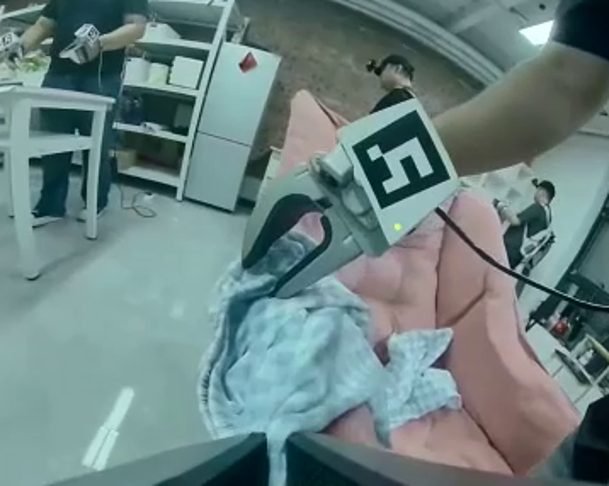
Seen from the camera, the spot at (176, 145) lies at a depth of 2558 mm.
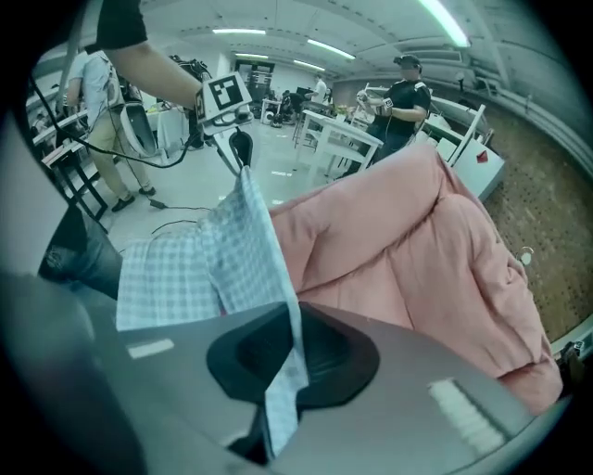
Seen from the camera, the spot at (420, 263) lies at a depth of 205 mm.
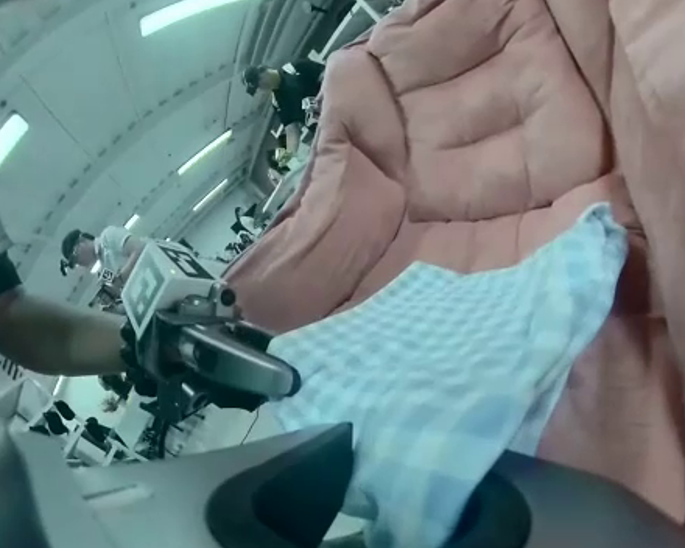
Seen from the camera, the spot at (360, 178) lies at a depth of 413 mm.
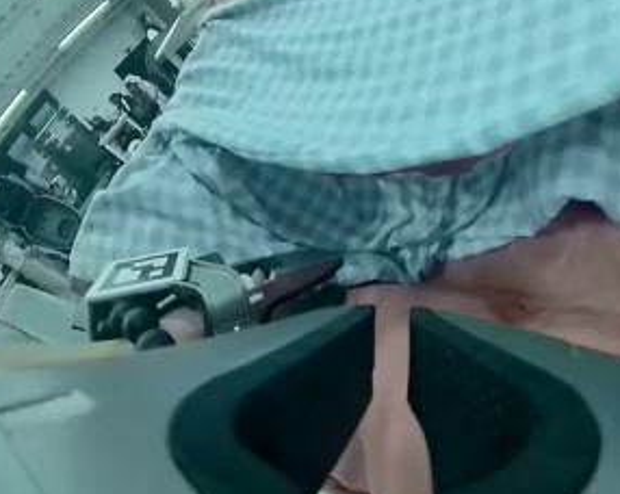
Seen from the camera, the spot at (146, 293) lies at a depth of 249 mm.
